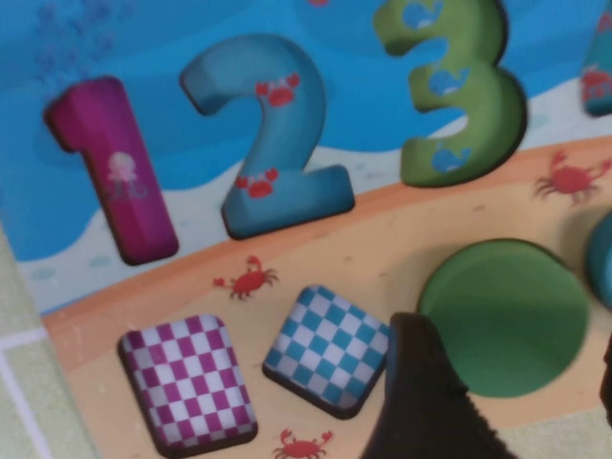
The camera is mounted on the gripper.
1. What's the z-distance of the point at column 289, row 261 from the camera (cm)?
About 12.1 cm.
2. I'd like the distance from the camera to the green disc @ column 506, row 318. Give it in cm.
Estimated at 11.6 cm.
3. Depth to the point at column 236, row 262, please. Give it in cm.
Around 12.2 cm.
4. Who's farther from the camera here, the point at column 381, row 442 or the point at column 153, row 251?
It would be the point at column 153, row 251.
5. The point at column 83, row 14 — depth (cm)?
Approximately 11.2 cm.
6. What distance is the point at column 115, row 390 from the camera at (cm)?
About 13.0 cm.
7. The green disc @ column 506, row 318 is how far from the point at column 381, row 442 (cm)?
I get 5.9 cm.
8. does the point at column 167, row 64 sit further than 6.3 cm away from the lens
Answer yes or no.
Yes
